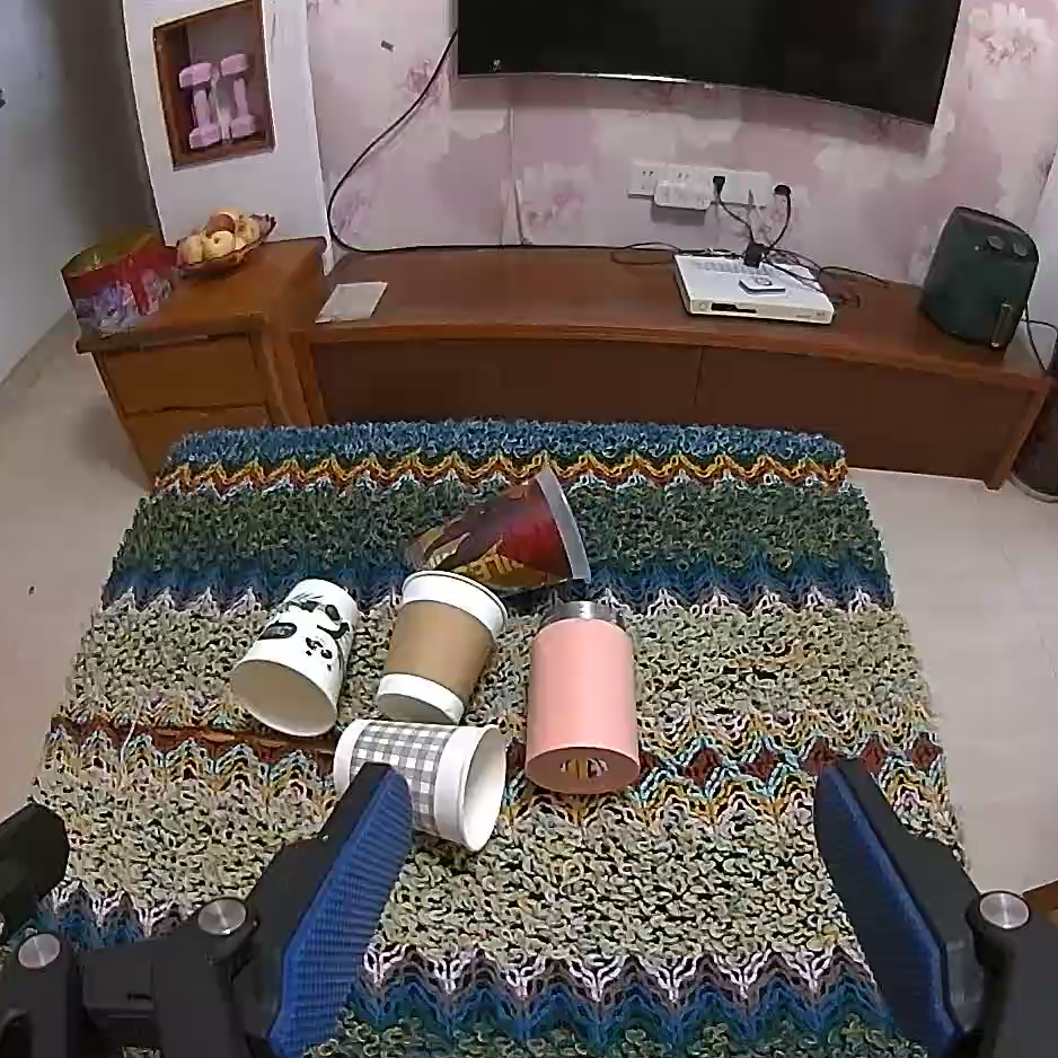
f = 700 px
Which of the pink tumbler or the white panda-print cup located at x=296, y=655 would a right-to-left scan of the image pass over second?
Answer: the white panda-print cup
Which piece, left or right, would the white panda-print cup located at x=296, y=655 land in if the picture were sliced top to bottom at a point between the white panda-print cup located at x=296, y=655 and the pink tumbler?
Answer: left
